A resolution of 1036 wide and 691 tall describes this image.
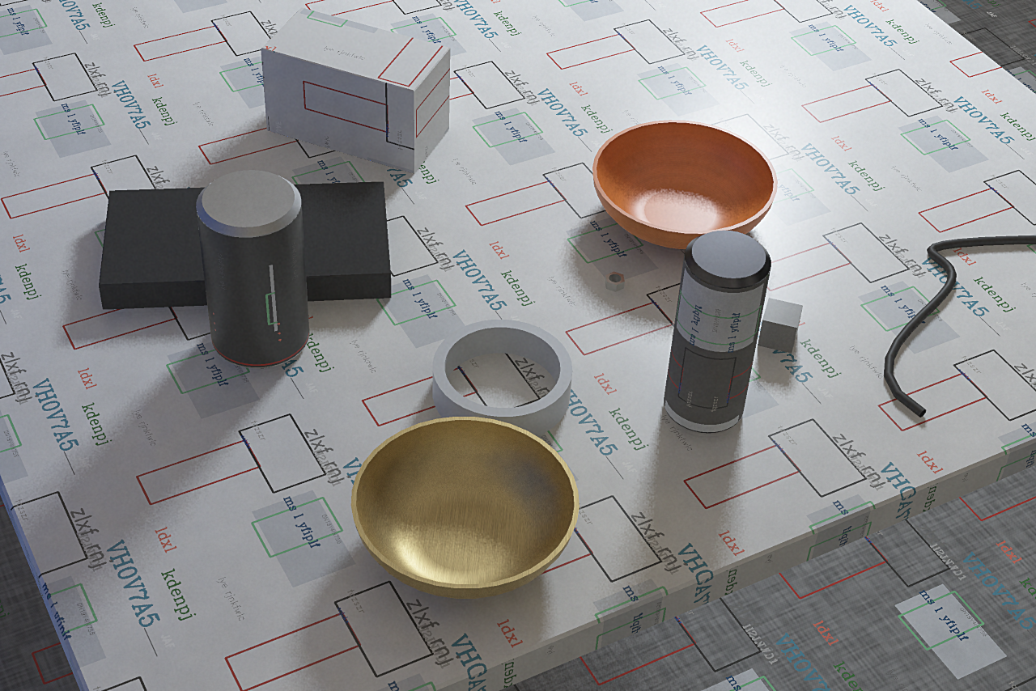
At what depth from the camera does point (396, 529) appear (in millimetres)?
1013

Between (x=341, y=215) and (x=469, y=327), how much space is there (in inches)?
5.85

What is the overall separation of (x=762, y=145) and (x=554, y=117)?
16.7 cm

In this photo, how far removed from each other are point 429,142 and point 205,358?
274mm

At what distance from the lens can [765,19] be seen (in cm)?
145.9

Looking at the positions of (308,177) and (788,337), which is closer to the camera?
(788,337)

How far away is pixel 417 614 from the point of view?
976 mm

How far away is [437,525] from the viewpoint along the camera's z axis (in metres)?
1.020

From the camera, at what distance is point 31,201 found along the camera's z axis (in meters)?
1.237

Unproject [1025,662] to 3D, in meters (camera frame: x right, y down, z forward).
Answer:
(0.612, 0.382, 2.018)

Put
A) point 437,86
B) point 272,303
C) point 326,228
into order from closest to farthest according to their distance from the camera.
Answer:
point 272,303, point 326,228, point 437,86

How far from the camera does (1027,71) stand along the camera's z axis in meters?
2.951

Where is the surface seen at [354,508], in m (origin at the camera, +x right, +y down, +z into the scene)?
(-0.096, 0.096, 0.981)

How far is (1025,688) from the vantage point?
1.990 metres

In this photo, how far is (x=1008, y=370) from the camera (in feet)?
3.761

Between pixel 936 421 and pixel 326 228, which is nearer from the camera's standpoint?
pixel 936 421

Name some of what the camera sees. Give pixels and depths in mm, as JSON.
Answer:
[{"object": "bowl", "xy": [464, 506], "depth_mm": 1032}]

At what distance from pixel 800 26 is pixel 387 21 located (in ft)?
1.175
